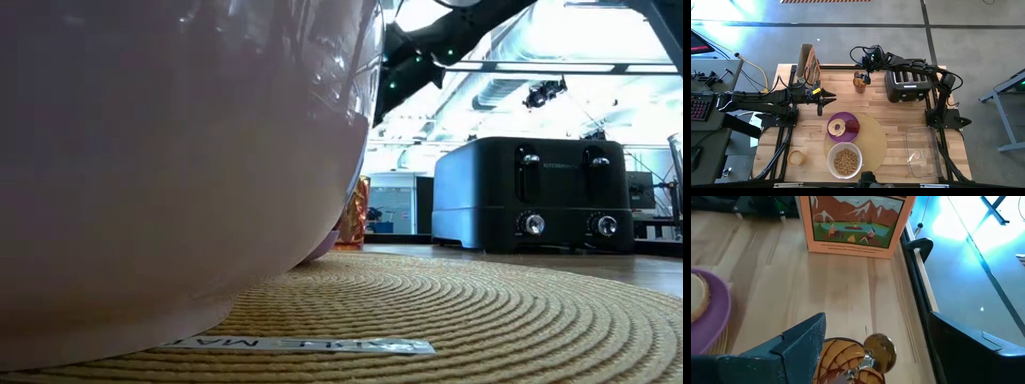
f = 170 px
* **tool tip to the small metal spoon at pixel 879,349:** 4.7 cm
